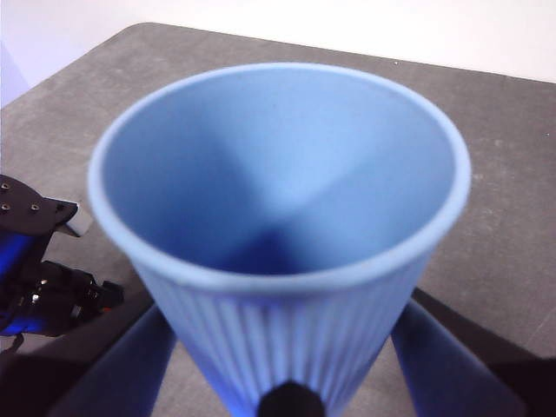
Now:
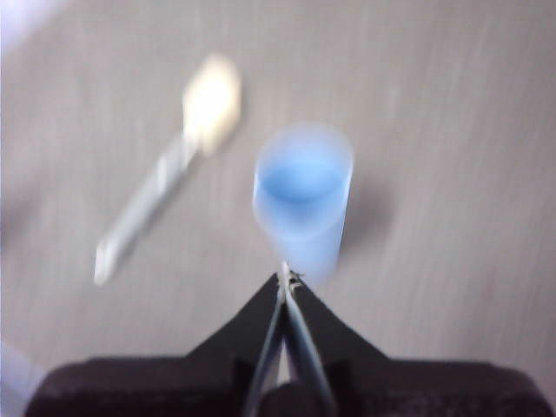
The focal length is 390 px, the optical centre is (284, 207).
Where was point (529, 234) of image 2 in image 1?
out of view
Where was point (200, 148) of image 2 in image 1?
hidden
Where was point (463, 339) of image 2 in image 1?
out of view
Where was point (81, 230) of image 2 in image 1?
hidden
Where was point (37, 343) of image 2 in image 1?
out of view
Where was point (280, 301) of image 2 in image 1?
on the gripper
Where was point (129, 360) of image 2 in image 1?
on the gripper
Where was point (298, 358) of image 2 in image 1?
on the gripper
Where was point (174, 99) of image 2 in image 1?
hidden
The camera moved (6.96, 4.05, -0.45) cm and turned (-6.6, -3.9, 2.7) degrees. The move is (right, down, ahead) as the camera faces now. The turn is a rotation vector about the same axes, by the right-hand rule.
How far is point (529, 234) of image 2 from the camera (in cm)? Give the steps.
Same point in image 1: out of view, so can't triangulate
Estimated depth ≈ 38.5 cm
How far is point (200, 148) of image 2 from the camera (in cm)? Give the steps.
Same point in image 1: hidden, so can't triangulate
Estimated depth ≈ 52.8 cm
